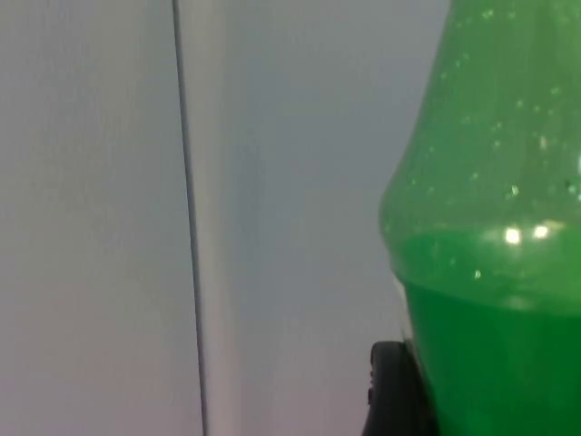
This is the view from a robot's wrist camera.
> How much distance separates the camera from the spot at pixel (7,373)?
About 20.1 cm
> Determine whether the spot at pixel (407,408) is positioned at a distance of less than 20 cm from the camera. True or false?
True
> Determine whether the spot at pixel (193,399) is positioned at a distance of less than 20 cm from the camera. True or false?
False
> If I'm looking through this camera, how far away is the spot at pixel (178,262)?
About 22.8 cm
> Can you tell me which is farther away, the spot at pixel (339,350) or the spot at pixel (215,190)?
The spot at pixel (339,350)
